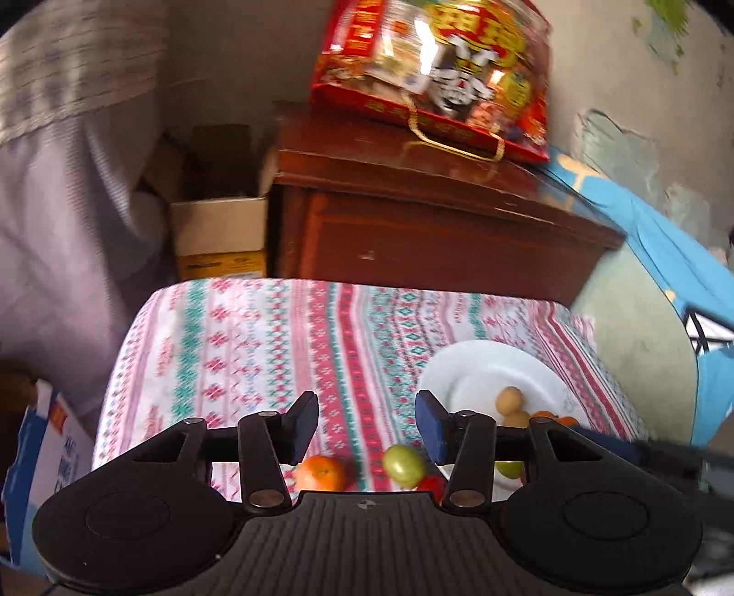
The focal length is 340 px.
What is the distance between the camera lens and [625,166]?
57.3 centimetres

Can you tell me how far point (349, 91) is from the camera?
39.2 cm

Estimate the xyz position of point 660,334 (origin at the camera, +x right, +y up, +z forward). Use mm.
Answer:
(417, -24, 355)

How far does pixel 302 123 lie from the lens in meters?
0.34

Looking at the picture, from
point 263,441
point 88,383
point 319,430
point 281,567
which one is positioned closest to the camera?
point 281,567

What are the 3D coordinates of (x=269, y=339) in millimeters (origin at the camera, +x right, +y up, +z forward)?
(-95, -20, 316)

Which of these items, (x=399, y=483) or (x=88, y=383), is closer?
(x=399, y=483)

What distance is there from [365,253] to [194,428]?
0.27 meters

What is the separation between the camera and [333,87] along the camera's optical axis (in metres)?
0.38

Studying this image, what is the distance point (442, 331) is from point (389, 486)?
194 mm

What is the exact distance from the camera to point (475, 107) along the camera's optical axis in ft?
1.41

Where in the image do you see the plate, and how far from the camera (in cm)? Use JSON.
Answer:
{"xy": [482, 367], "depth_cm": 34.9}

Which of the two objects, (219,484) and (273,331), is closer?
(219,484)

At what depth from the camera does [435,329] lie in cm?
37.7

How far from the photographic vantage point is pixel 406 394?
0.31 metres

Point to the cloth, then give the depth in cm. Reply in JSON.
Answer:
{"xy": [257, 339], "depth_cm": 31.3}

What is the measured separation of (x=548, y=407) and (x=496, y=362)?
0.261 feet

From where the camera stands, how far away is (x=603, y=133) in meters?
0.53

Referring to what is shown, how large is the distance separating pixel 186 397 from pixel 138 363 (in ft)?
0.20
